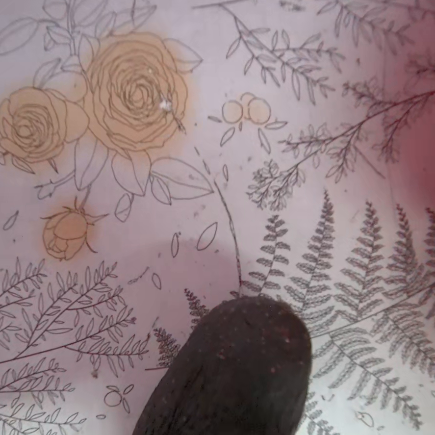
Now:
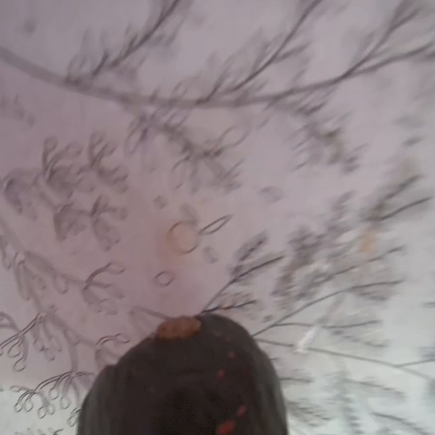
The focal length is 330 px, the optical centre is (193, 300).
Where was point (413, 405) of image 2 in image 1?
out of view
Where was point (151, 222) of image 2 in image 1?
out of view
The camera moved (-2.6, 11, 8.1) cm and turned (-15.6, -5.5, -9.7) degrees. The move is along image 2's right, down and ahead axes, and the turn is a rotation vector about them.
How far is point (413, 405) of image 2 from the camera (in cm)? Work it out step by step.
In image 1: out of view, so can't triangulate
Depth: about 10.6 cm
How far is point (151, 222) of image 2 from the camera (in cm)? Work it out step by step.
In image 1: out of view, so can't triangulate
Depth: about 9.5 cm
